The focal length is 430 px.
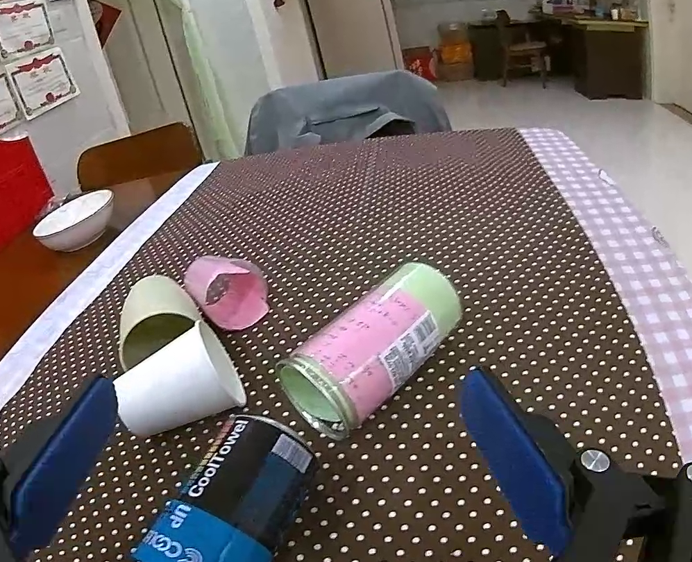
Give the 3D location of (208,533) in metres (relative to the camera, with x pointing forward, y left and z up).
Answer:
(0.174, 0.062, -0.124)

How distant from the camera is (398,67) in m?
3.33

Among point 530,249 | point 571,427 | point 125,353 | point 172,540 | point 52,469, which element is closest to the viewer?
point 52,469

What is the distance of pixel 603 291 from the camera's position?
343 mm

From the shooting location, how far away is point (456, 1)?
12.103 ft

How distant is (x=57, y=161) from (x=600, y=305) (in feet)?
4.84

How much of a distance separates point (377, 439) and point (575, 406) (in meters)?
0.14

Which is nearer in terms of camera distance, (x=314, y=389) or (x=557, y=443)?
(x=557, y=443)

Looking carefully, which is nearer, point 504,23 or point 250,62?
point 250,62

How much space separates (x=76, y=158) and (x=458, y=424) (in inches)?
57.78

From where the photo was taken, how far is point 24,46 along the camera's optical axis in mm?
925

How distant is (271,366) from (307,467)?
0.448 feet

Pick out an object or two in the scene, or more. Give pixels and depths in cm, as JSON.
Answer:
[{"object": "black can", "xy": [239, 512], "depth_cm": 18.8}]

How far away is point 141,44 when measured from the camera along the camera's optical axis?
193.3cm

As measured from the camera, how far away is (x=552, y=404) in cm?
26.8

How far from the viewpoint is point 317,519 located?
0.23m

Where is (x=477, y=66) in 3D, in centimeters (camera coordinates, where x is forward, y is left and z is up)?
(376.1, -137.3, 208.2)

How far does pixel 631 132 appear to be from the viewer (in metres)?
2.29
